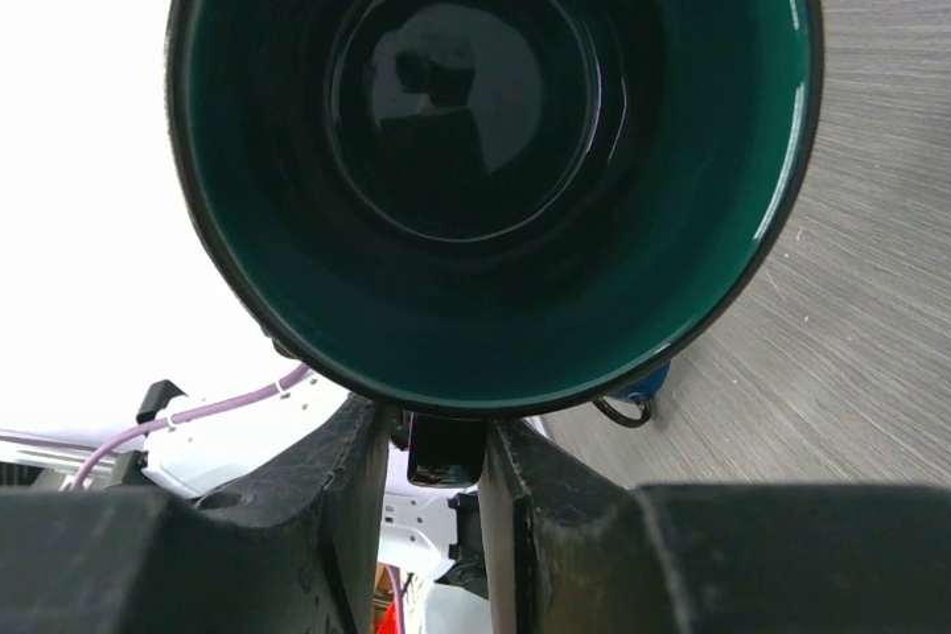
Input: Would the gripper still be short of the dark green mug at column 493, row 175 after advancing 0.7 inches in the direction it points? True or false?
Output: true
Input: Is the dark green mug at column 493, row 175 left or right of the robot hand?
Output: I'm going with right.
